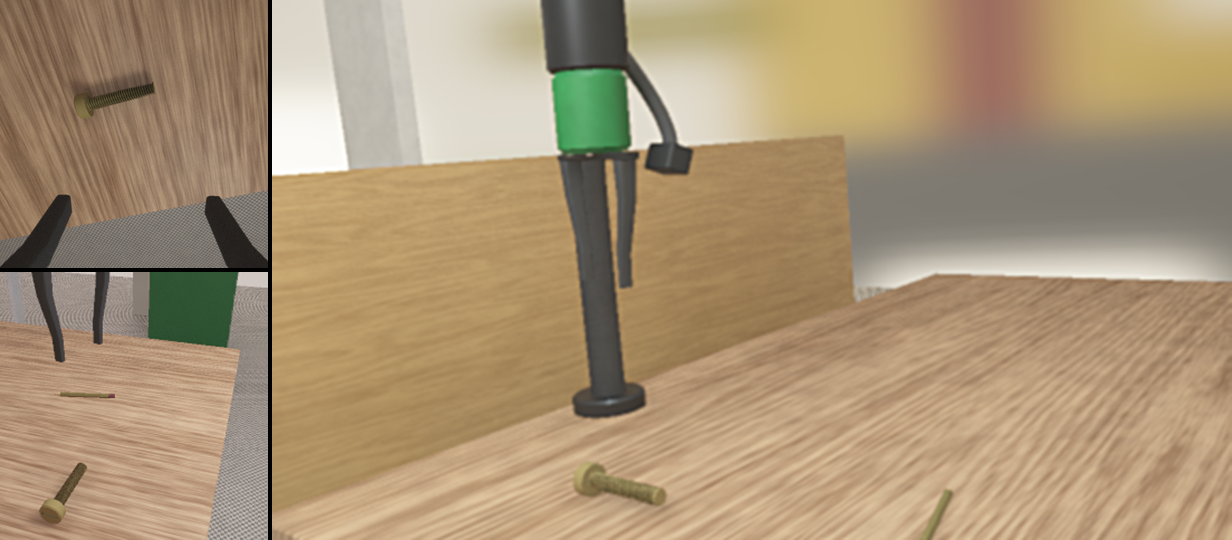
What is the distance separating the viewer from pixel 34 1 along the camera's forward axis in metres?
0.255

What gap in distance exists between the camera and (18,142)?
12.49 inches

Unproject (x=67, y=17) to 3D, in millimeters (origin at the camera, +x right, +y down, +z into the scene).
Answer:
(-76, -133, 259)

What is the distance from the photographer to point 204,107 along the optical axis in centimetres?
28.7

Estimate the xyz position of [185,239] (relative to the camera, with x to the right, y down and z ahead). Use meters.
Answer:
(0.283, 0.587, 1.238)

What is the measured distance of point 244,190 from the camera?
0.326 m

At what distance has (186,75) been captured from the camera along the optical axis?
274mm

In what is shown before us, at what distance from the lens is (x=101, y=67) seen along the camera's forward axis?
27.6cm

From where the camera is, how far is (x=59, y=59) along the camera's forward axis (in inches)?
10.85

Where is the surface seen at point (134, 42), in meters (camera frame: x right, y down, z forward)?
(0.000, -0.108, 0.264)

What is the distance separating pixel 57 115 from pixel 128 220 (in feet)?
3.404

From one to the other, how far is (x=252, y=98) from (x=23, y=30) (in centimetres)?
29.0

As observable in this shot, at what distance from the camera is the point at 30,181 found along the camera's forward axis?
0.338m

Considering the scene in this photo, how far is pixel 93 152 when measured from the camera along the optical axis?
1.038ft

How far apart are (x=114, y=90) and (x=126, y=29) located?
0.072 m
